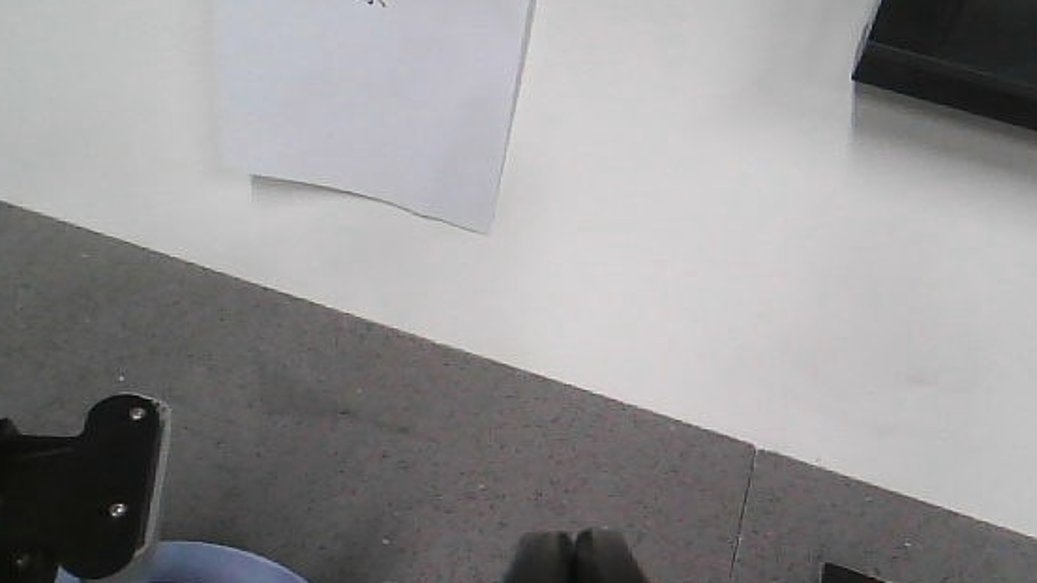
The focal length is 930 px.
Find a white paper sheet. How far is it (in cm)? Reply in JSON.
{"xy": [372, 60], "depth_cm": 64.1}
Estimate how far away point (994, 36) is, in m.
0.484
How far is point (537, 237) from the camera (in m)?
0.693
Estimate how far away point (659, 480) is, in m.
0.690
